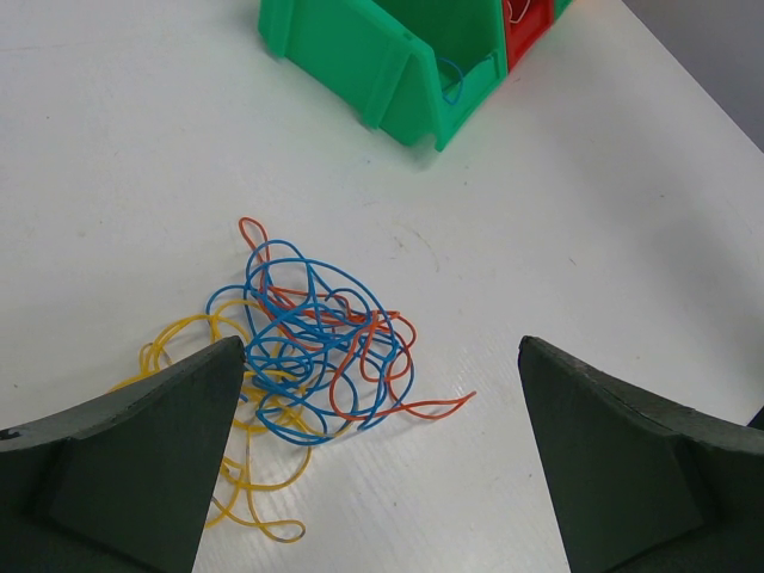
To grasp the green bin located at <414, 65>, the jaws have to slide right.
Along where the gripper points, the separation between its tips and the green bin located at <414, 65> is nine inches.
